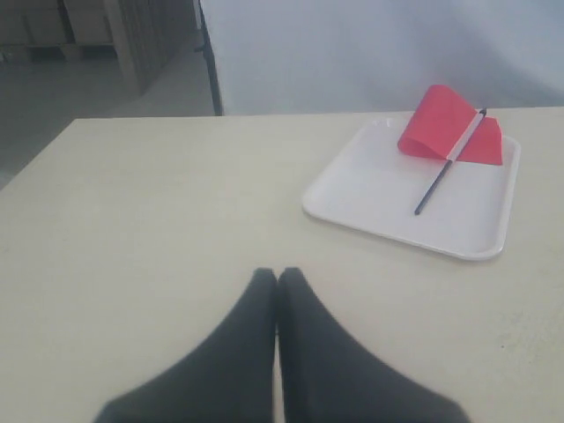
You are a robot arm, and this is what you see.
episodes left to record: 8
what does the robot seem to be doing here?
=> it seems to be handling a red item on a stick that's lying in a white tray.
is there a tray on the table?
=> yes, there's a tray on the table.
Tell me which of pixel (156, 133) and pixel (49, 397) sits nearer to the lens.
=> pixel (49, 397)
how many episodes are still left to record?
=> 8 episodes
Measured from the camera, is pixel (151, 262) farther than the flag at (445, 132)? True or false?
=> false
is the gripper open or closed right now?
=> the gripper looks closed, with its two dark fingers together.
